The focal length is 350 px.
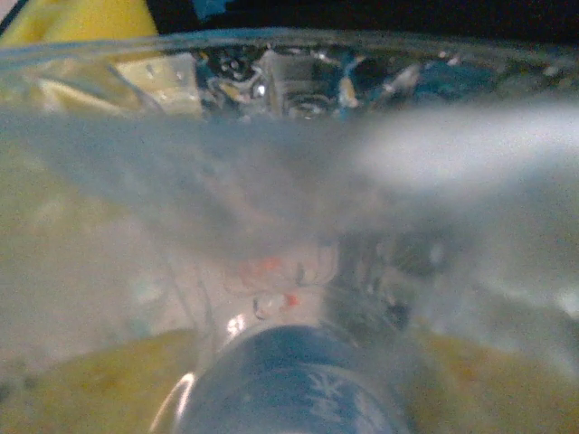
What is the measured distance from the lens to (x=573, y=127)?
0.27m

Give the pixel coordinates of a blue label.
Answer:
(308, 371)
